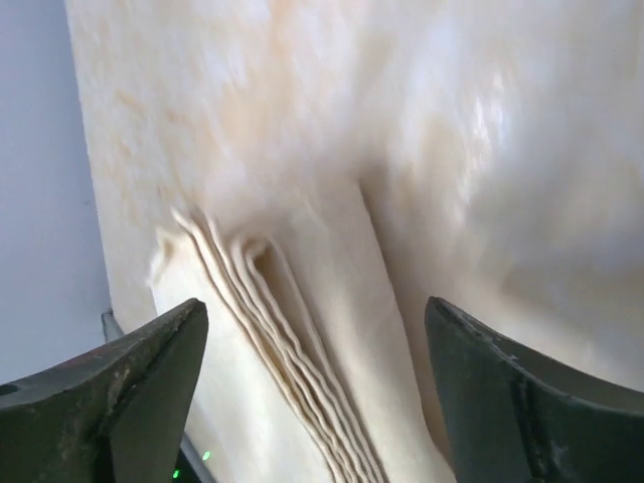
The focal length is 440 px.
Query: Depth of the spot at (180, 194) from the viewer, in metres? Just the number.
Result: 0.34
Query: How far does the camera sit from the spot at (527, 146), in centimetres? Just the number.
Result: 13
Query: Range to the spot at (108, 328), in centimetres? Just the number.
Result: 72
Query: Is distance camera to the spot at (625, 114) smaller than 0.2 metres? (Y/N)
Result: Y.
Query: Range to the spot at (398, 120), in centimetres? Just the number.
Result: 17
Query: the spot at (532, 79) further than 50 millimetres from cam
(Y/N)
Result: Y.
